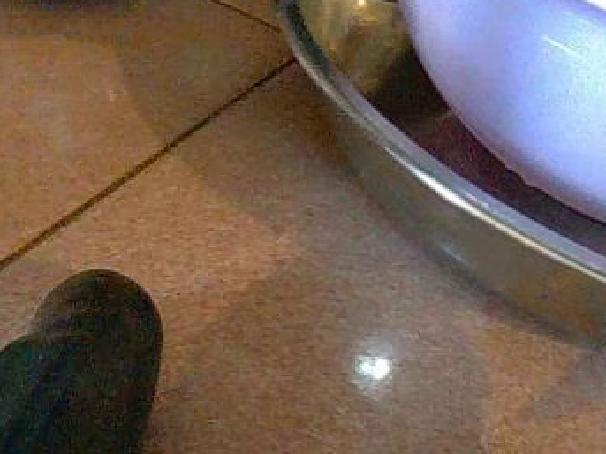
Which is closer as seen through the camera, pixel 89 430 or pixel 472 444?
pixel 89 430

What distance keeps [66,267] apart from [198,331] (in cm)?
2.7

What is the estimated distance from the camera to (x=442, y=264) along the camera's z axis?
0.139 m

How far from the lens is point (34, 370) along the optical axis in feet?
0.238

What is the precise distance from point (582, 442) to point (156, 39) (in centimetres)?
13.7

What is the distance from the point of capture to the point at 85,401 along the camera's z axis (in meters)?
0.074

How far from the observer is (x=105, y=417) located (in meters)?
0.079

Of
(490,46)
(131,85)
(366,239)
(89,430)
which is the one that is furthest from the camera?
(131,85)

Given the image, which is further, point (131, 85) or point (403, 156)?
point (131, 85)

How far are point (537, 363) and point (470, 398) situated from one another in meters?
0.017

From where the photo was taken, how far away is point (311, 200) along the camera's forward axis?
14.8 cm

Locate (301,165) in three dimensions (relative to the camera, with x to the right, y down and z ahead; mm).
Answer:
(0, -13, 156)

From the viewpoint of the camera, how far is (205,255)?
0.133 m

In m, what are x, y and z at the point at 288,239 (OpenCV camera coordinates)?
(-0.003, 0.003, 0.139)

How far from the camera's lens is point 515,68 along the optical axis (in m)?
0.107

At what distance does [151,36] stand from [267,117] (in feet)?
0.136

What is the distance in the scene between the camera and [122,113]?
6.36 inches

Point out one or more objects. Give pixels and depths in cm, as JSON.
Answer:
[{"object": "steel plate", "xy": [477, 244], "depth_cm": 11.8}]
